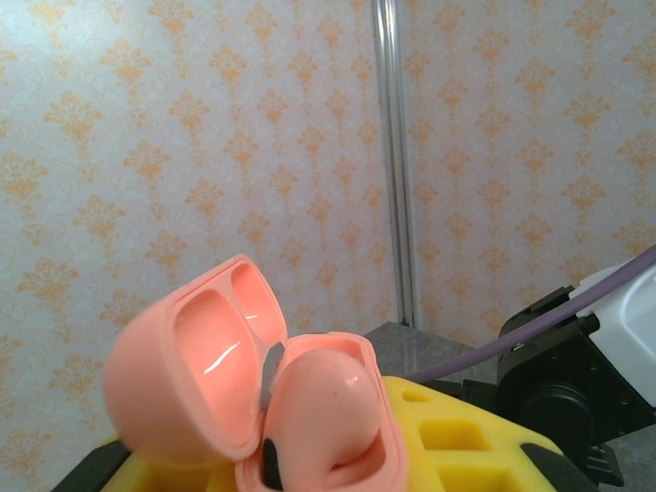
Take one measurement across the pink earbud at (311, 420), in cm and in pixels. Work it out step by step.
Physical span ≈ 1.8 cm
Edges: (265, 420), (379, 420)
Span in pixels = 379 - 265 = 114 px
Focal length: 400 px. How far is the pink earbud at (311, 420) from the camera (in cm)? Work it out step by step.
Distance = focal length × physical span / span in pixels = 400 × 1.8 / 114 = 6.3 cm
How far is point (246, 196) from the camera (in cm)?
63.5
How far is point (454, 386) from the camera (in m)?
0.282
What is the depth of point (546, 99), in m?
0.614
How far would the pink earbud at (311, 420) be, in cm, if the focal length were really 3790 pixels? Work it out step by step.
Distance = focal length × physical span / span in pixels = 3790 × 1.8 / 114 = 59.8 cm
